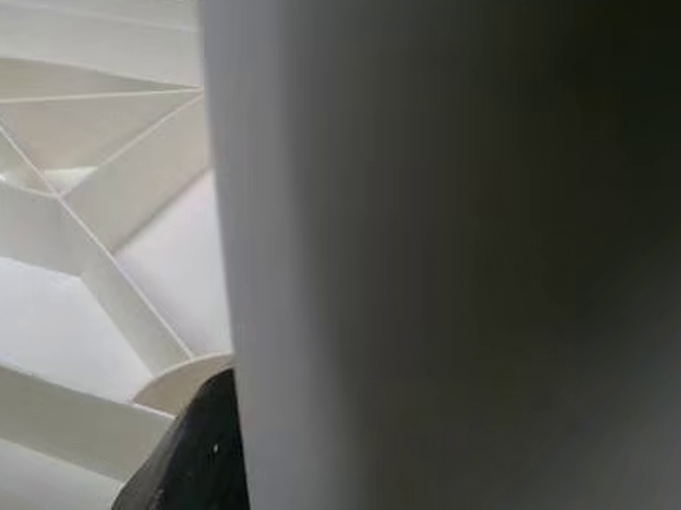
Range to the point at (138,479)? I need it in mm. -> ~66 mm
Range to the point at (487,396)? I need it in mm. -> ~50 mm
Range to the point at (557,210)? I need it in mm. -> ~43 mm
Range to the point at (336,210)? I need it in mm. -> ~48 mm
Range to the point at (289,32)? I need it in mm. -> ~46 mm
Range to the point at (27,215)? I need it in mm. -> ~233 mm
